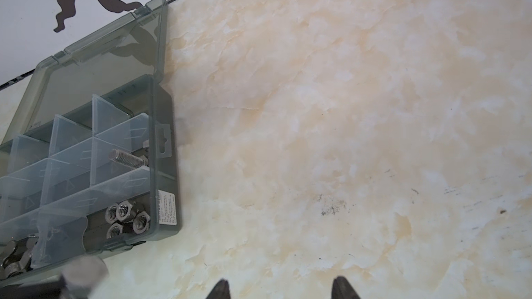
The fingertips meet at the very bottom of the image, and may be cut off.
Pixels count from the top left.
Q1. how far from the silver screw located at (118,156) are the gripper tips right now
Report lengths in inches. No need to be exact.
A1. Distance from the fingertips to the silver screw located at (118,156): 11 in.

